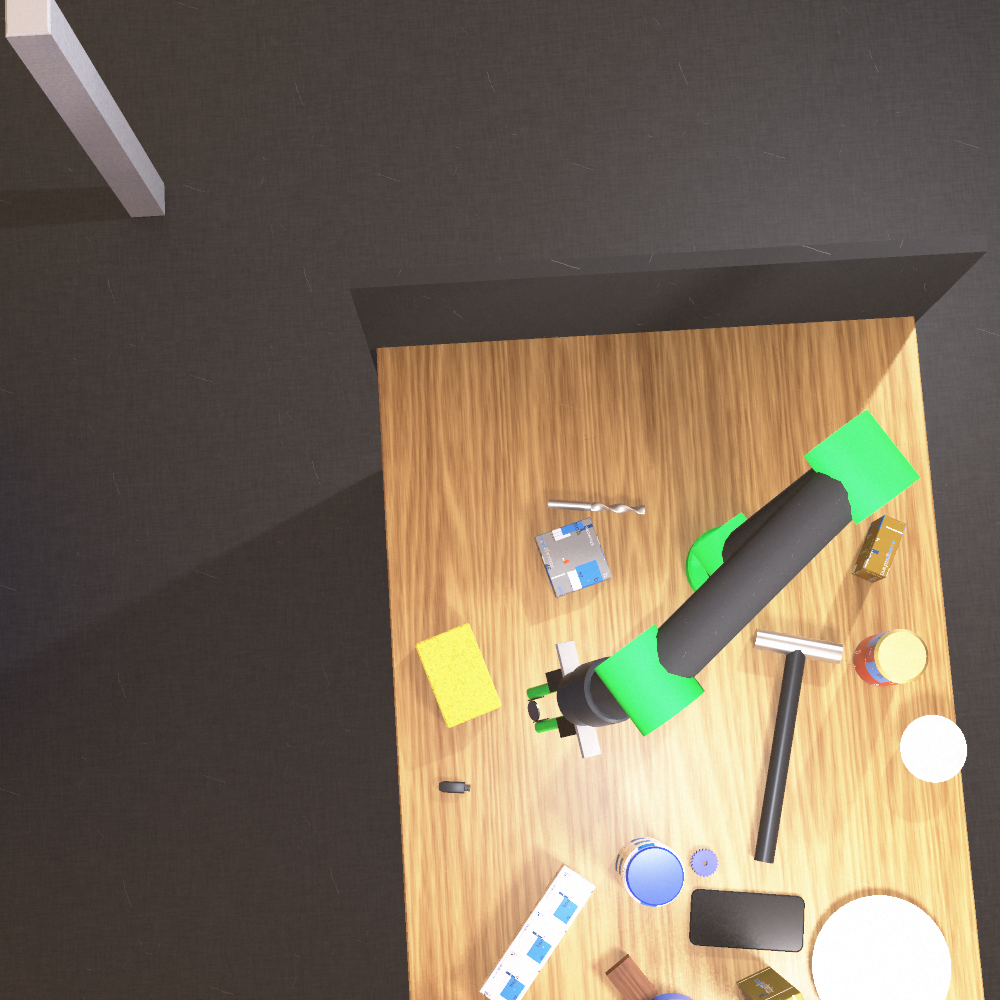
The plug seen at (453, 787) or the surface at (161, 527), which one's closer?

The plug seen at (453, 787).

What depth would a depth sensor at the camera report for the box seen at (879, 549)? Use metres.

1.99 m.

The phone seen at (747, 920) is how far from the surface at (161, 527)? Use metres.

1.46 m.

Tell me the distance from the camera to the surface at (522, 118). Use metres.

3.12 m.

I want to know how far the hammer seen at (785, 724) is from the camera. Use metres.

2.01 m.

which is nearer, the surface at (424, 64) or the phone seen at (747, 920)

The phone seen at (747, 920).

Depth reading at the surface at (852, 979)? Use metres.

1.98 m.

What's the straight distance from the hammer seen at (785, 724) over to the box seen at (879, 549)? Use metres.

0.25 m.

